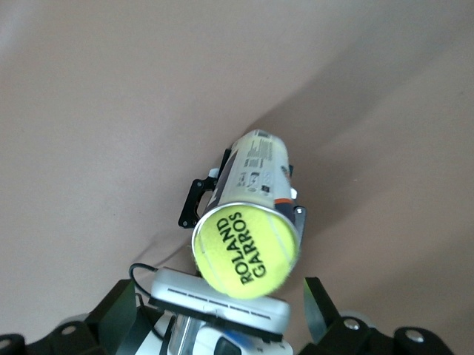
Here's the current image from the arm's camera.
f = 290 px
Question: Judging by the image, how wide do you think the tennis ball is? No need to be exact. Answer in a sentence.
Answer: It measures about 7 cm.

